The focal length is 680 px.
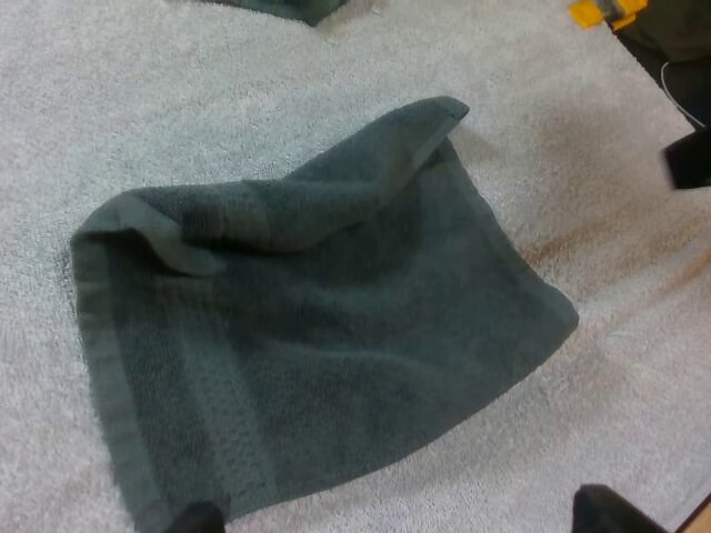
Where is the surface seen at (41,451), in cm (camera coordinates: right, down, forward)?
(-15.1, 8.0, 31.2)

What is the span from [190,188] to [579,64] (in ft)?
1.198

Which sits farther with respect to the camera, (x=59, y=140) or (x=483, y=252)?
(x=483, y=252)

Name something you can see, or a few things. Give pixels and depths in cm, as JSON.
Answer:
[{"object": "loose ridge", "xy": [279, 204], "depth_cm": 41.1}]

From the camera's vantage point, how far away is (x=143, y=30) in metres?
0.436

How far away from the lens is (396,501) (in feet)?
1.184

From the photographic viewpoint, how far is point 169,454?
1.083 ft

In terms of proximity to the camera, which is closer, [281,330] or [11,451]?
[11,451]

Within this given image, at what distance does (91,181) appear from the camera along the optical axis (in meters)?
0.378

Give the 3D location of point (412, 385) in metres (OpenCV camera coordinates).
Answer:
(0.024, 0.063, 0.392)

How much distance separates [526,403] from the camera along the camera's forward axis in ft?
1.364

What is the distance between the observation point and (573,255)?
19.00 inches

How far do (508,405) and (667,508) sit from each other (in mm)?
118

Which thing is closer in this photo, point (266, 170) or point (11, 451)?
point (11, 451)

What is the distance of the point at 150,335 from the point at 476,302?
19.9cm

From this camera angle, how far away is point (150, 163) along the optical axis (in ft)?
1.299

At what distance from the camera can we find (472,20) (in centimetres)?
55.7

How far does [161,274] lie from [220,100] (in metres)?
0.132
